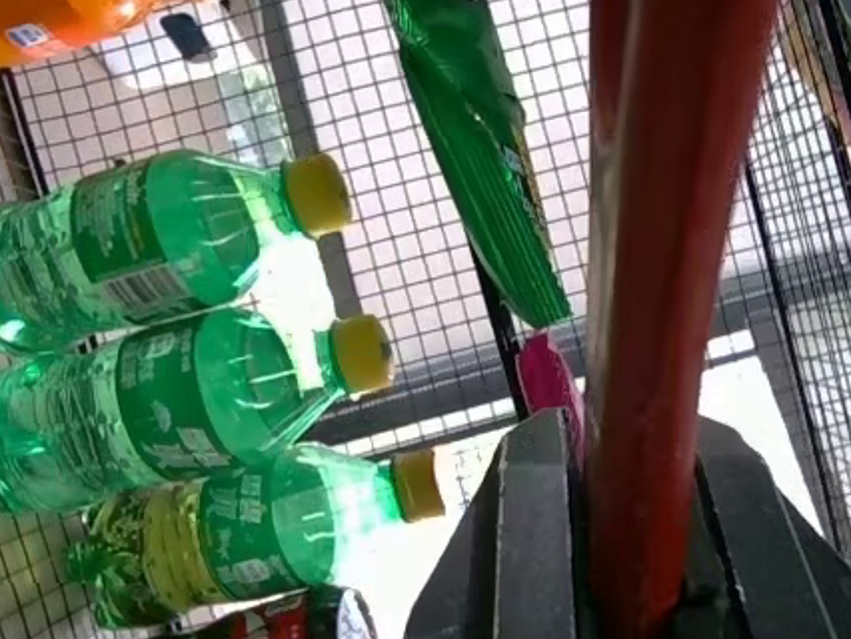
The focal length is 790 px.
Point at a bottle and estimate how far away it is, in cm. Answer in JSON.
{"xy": [158, 238], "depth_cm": 28.5}
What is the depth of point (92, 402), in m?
0.292
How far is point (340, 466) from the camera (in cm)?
35.1
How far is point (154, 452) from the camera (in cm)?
29.1
